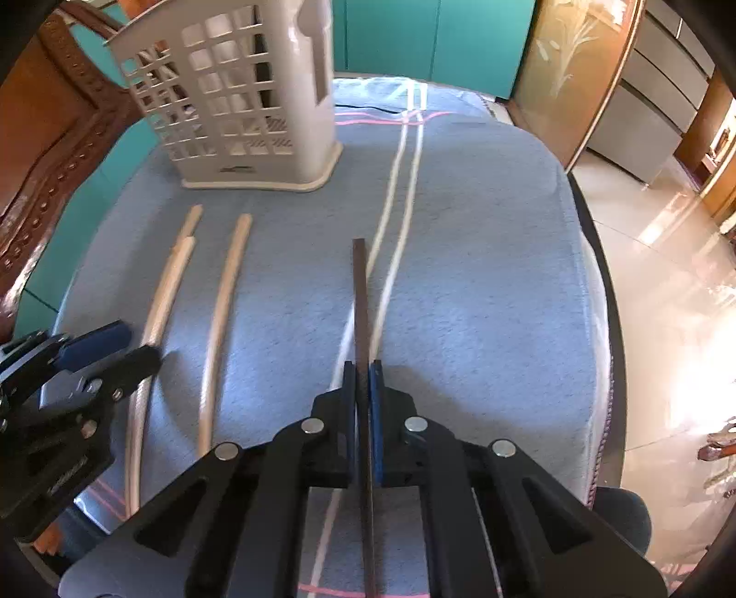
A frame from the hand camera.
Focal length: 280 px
Question: What's the difference between how far the spot at pixel column 208, row 260 is and how far the spot at pixel column 338, row 342 is from the camera (centimetres)? Just the number.
Answer: 2.3

Question: how far away is the spot at pixel column 474, row 135 from the camera in this shot
Measure in centimetres. Just the number.
Answer: 19.2

Question: Determine the additional camera distance of the spot at pixel column 417, row 175 over the spot at pixel column 220, row 283. Measure in centimetres. Just the number.
Answer: 3.1

Question: For this image, determine the depth of the spot at pixel column 554, row 176. Measure in centimetres. Just the number.
Answer: 17.0

Question: Where along the depth axis is the spot at pixel column 393, row 466, counting from the camera (centimetres)? Just the number.
Answer: 6.5

